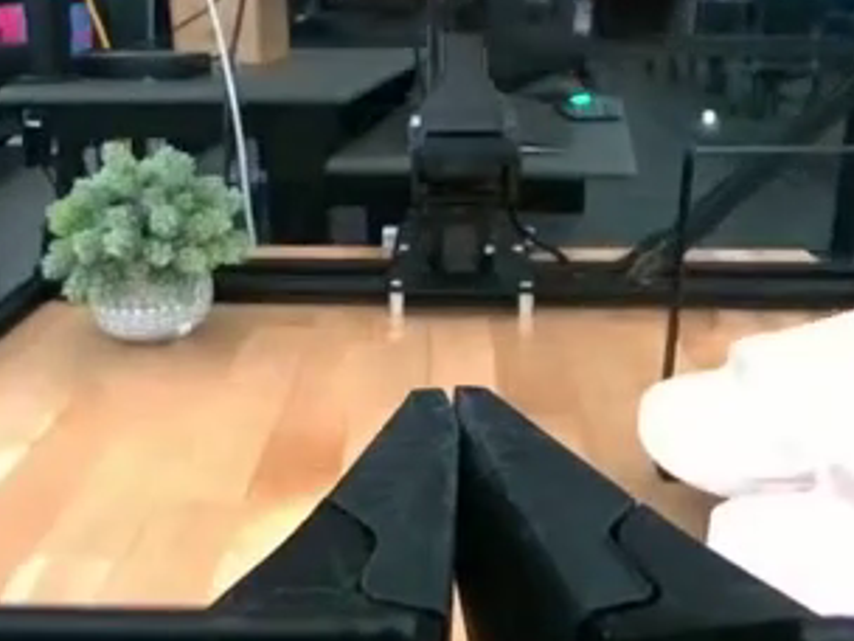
Can the hand, opened 5 centimeters, get around the green potted plant?
A) No B) Yes

A

